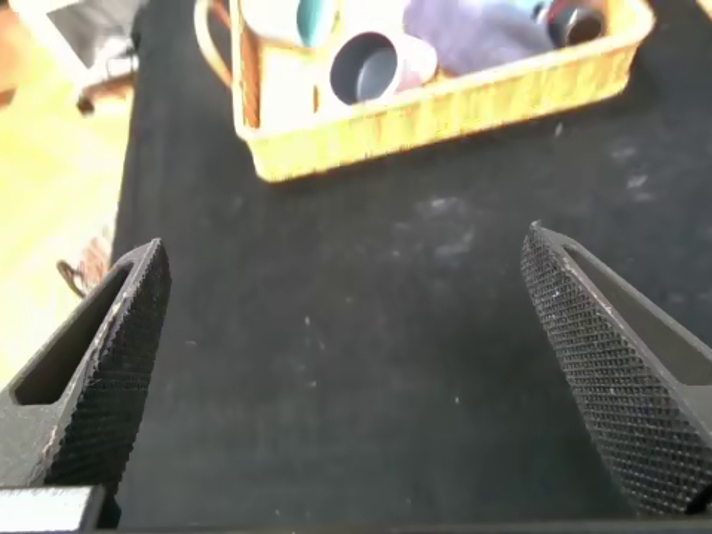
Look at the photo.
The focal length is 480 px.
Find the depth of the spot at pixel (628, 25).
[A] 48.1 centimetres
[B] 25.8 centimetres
[A]
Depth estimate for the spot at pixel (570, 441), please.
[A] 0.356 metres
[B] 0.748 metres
[A]
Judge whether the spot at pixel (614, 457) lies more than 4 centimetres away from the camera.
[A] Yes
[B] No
[A]
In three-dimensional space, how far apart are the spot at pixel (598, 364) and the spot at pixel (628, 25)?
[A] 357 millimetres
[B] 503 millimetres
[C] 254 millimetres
[B]
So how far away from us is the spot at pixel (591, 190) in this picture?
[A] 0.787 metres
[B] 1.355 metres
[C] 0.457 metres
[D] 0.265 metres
[C]
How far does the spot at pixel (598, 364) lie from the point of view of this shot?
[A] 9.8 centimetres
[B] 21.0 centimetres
[A]
